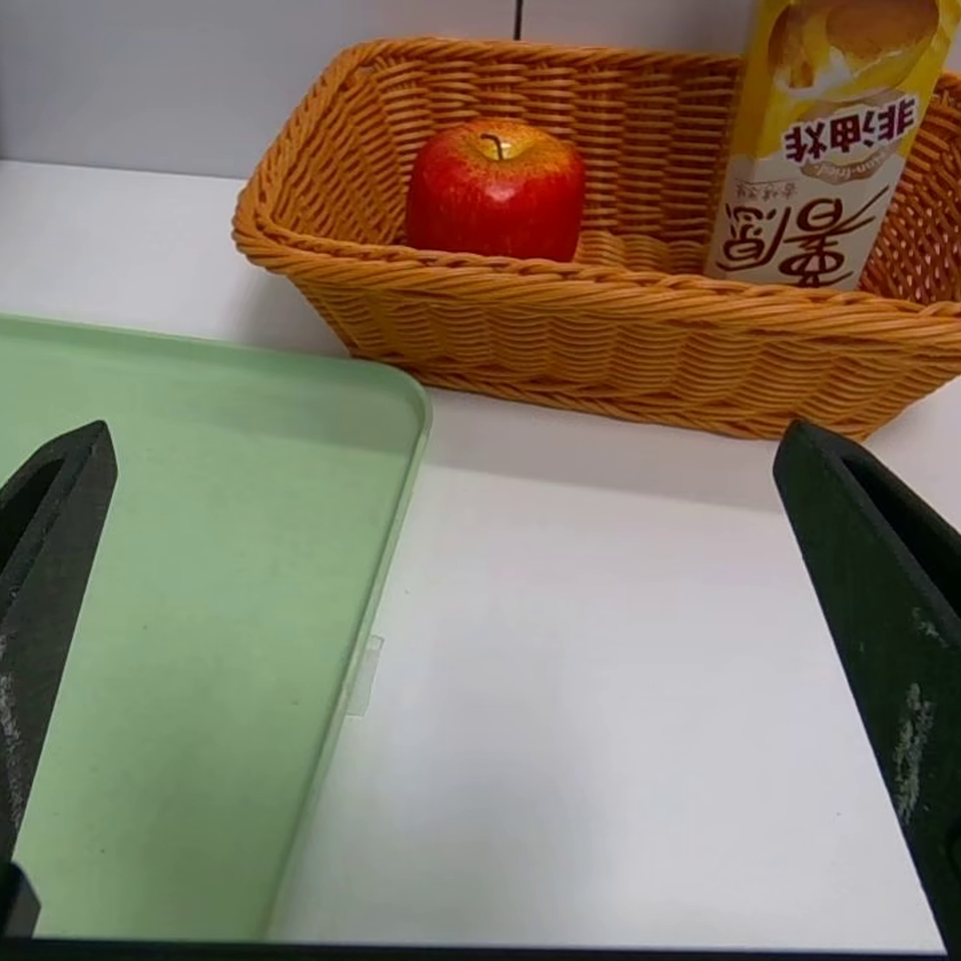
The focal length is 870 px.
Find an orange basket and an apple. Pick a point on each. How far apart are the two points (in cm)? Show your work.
Orange basket: at (611, 335), depth ≈ 32.7 cm
Apple: at (499, 175), depth ≈ 35.9 cm
Difference across the image ≈ 8.1 cm
Depth difference = 35.9 − 32.7 = 3.2 cm
Total distance = √(difference across the image² + depth difference²) = √(8.1² + 3.2²) = 8.7 cm
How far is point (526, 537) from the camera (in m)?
0.344
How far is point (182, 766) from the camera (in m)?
0.280
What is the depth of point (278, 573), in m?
0.332
